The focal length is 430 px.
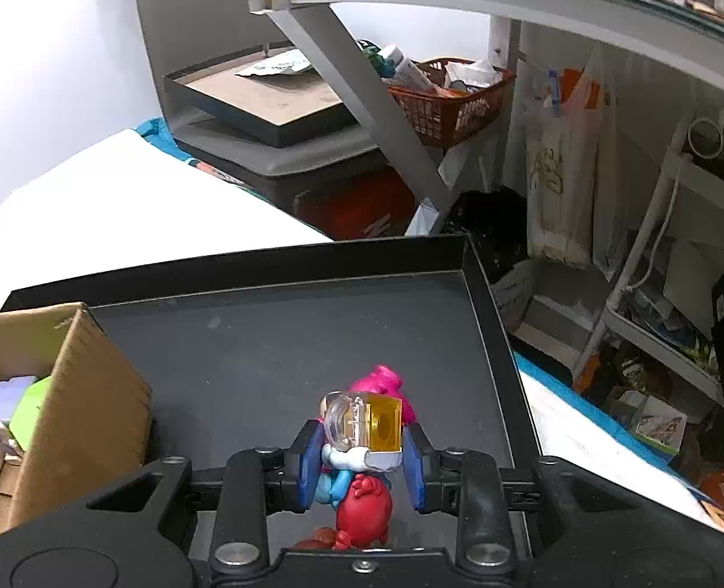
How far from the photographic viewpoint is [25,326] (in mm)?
178

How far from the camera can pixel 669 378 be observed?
0.552m

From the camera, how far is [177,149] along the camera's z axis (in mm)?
603

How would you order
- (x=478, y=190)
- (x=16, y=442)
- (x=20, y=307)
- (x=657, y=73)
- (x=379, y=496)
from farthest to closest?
(x=478, y=190)
(x=657, y=73)
(x=20, y=307)
(x=16, y=442)
(x=379, y=496)

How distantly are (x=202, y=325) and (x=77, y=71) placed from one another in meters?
1.500

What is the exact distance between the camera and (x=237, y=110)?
55.0 centimetres

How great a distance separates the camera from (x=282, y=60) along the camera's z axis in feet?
2.301

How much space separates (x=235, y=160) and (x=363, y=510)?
0.526m

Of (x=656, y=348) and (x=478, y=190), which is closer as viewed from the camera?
(x=656, y=348)

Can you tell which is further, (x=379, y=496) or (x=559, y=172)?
(x=559, y=172)

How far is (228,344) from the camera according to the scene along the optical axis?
275mm

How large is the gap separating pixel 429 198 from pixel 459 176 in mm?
70

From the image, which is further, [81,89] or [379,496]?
[81,89]

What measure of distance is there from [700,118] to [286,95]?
23.85 inches

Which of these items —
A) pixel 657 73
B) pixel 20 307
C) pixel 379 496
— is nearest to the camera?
pixel 379 496

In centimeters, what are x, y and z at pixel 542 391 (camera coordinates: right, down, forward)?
(10.7, 5.6, 23.1)

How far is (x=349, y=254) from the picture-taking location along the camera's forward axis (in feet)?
0.980

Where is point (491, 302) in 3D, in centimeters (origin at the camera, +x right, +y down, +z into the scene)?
(7.9, 0.4, 25.3)

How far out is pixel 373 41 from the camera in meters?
0.791

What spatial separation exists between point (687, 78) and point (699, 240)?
0.251 meters

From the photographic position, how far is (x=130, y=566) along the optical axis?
1.77 inches

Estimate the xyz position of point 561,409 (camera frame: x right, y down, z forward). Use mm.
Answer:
(115, 65, 220)

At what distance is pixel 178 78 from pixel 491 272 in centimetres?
64.8
